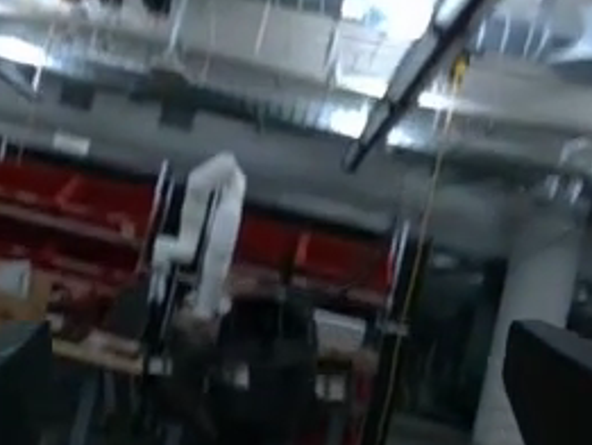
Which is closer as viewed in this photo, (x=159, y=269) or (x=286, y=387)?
(x=286, y=387)

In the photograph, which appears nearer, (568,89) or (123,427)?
(123,427)

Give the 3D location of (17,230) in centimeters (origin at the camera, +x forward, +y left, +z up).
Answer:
(399.6, 157.6, -4.5)

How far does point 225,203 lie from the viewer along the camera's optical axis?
9.369ft

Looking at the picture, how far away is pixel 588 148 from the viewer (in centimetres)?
530.2

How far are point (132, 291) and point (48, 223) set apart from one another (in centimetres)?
101.2

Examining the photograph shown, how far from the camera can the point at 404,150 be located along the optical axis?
526.3cm

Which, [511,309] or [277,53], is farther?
[511,309]

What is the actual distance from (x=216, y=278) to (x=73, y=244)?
153.3 centimetres

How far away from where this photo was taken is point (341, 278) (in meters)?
4.345

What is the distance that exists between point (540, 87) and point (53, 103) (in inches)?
124.30

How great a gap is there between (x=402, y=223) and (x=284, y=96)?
1.192m

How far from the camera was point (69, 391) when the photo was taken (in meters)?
3.313

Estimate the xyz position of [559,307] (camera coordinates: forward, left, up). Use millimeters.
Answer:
(5271, -1796, -589)

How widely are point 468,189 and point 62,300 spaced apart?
3.210m

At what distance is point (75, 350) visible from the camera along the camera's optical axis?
276.7cm

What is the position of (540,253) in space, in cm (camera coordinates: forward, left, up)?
(533.6, -169.3, -21.6)

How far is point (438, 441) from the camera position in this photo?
5323mm

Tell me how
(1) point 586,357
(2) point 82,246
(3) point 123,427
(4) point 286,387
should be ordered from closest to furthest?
(1) point 586,357 < (4) point 286,387 < (3) point 123,427 < (2) point 82,246

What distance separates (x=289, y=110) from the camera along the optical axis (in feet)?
15.957

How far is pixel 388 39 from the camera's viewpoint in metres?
4.286

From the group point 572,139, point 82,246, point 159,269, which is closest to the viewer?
point 159,269

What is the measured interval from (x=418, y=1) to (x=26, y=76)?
8.514ft
